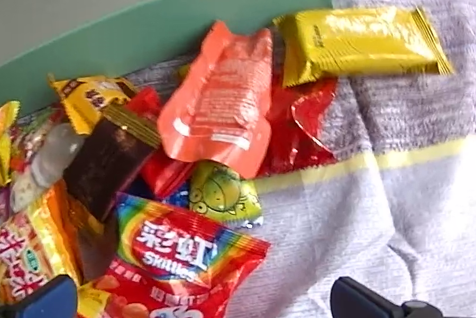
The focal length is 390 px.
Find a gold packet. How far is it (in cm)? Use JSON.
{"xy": [362, 44], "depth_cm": 22.5}
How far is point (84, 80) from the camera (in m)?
0.249
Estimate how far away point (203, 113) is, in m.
0.206
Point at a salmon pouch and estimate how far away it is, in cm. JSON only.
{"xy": [218, 100], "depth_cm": 21.0}
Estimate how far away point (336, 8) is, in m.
0.270
